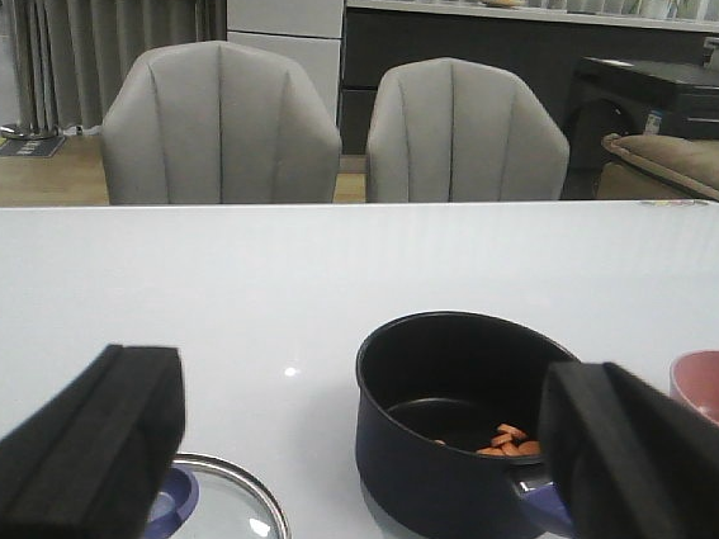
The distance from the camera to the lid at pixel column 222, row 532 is 41.3cm.
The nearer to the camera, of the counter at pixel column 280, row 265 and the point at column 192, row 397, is the point at column 192, row 397.
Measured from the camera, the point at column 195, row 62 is 131.2cm away.
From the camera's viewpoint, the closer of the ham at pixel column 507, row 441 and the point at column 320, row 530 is the point at column 320, row 530.
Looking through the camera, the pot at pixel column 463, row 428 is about 51.4cm away.
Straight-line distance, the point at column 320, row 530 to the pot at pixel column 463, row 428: 15.2cm.
